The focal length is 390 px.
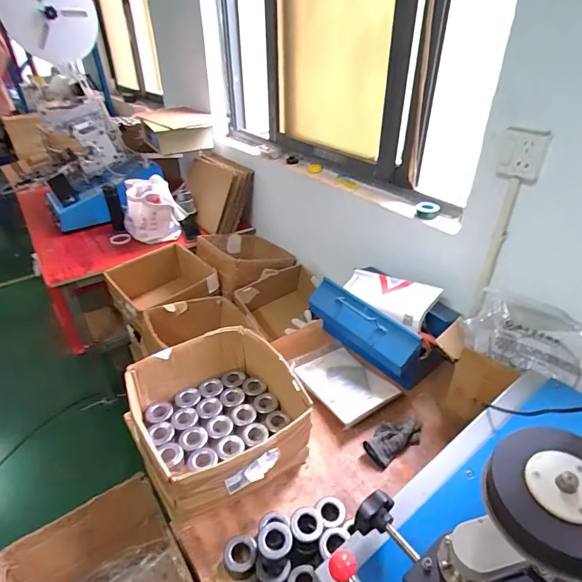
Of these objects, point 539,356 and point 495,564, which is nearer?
point 495,564

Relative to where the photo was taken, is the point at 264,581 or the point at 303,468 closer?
the point at 264,581

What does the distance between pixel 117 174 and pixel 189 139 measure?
0.379 m

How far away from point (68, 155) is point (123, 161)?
246 mm

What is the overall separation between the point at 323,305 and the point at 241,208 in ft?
2.878

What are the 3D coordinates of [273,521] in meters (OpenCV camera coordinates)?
(-0.032, 0.429, 0.732)

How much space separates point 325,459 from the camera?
903 mm

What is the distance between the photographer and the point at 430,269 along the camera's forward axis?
5.106ft

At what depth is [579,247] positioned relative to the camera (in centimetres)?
79.4

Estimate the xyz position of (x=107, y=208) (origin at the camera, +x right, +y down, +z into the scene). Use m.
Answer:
(-0.794, -0.358, 1.700)

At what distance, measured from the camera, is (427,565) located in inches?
19.04

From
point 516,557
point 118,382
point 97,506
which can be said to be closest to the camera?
point 516,557

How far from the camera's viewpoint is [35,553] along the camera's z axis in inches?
30.59

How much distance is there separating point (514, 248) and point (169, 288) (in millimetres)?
1235

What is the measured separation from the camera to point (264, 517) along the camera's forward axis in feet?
2.472

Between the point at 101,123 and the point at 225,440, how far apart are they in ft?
5.007

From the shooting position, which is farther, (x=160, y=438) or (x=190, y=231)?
(x=190, y=231)

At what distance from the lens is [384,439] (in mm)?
905

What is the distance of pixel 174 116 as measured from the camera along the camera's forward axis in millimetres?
2070

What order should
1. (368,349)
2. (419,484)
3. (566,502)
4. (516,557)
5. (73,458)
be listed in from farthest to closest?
1. (73,458)
2. (368,349)
3. (419,484)
4. (516,557)
5. (566,502)

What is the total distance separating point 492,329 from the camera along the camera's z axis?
0.893 m

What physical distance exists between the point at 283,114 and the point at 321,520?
4.586 feet

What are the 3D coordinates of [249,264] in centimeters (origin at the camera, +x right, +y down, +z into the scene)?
(-16.2, -10.4, 152.2)
